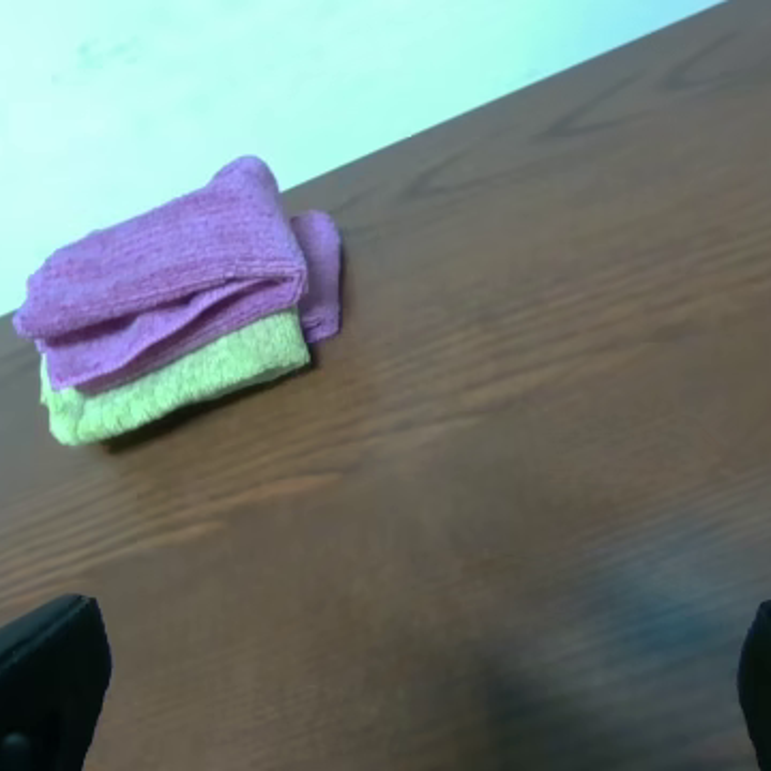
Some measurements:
Input: If the image were mirrored left to right before planning, on which side, left or right, would the purple cloth located at 176,277 appear?
Output: right
Input: If you stood where the camera is, facing the same way, which way, right or left, would you turn your head to look straight at the purple cloth located at 176,277?
Output: left
